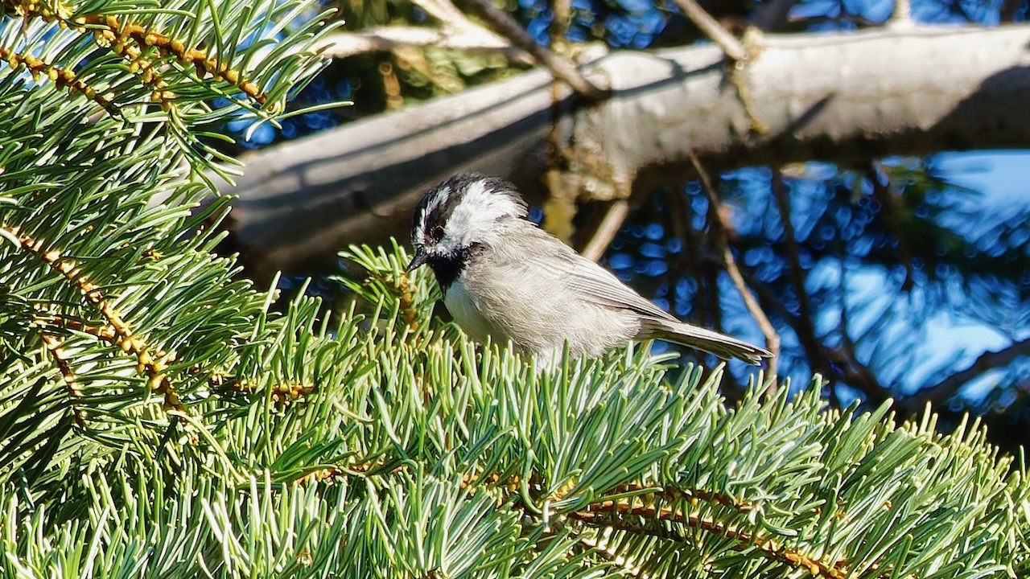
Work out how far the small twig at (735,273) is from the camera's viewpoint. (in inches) About 19.3in from the camera.
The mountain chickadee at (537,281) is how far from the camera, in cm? Approximately 49.4cm.
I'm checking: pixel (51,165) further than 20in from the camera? No.
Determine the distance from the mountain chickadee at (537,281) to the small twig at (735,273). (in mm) I'd say 65mm.
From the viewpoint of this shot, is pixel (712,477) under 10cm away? No.
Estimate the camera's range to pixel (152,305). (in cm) It's roughly 31.3cm from the lens.
